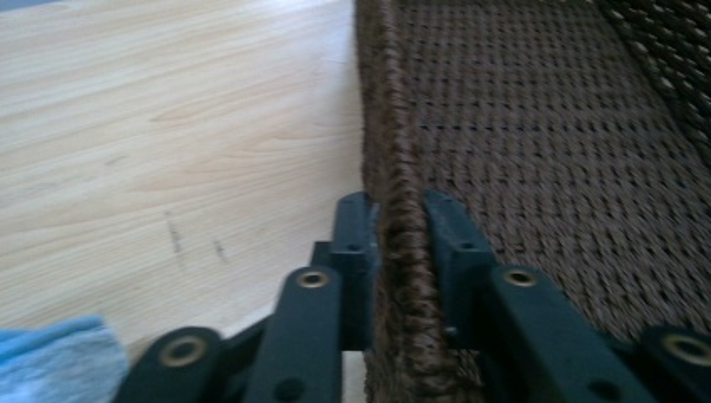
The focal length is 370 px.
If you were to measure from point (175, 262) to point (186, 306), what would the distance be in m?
0.027

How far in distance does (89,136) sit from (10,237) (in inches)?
3.05

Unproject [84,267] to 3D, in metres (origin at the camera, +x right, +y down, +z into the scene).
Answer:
(-0.146, 0.036, 0.194)

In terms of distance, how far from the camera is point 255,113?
0.870 ft

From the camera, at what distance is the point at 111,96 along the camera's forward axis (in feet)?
0.868

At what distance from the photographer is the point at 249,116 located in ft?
0.862

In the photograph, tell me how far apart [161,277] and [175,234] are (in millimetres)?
26

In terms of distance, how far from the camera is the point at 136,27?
310 millimetres

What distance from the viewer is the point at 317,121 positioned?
0.265 metres

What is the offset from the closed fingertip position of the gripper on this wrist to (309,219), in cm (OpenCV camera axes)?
(-3.8, 0.3, 10.7)

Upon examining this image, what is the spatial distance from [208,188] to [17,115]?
151 mm

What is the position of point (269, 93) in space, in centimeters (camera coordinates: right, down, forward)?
(-6.6, -8.3, 27.8)

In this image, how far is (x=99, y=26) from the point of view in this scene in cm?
30.8

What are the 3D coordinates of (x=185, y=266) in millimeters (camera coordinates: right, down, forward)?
(-94, 35, 199)

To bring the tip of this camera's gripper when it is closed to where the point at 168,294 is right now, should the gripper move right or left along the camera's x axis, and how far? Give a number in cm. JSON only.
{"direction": "left", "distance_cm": 10.8}

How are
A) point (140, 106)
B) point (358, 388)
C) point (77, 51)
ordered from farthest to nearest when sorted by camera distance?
point (77, 51) → point (140, 106) → point (358, 388)

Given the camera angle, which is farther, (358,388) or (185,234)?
(185,234)

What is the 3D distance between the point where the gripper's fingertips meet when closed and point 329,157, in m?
0.143

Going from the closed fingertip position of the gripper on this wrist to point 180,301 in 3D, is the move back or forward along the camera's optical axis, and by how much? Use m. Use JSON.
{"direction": "forward", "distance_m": 0.075}

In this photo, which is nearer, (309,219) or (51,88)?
(309,219)

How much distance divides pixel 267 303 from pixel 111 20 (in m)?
0.293

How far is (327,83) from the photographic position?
28.9cm

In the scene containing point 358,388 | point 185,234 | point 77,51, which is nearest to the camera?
point 358,388

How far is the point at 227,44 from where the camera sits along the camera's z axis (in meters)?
0.306

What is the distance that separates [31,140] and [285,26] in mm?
211

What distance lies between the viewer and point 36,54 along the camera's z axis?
28.4cm

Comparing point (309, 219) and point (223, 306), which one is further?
point (309, 219)
